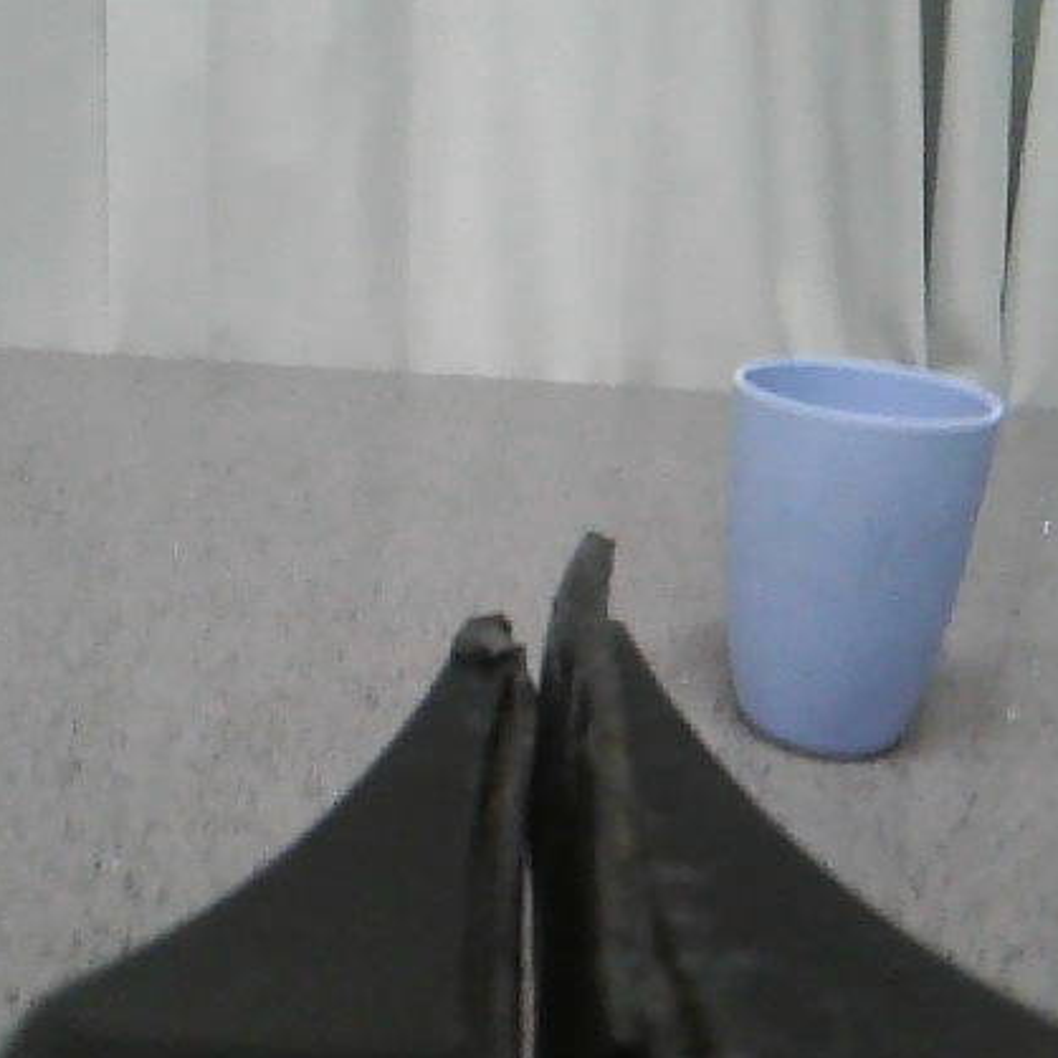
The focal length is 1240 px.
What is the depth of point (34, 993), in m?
0.26
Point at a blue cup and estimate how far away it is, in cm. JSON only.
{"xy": [861, 456], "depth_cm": 34.0}
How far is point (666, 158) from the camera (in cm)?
77.5
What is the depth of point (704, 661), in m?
0.43
